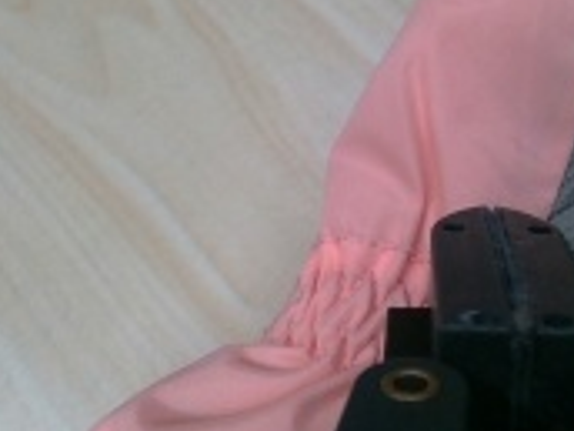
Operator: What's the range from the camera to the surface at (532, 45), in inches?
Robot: 4.9 in
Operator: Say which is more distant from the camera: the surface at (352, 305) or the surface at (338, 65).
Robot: The surface at (338, 65)
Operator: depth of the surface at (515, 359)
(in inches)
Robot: 2.9 in
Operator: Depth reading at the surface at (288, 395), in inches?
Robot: 4.8 in
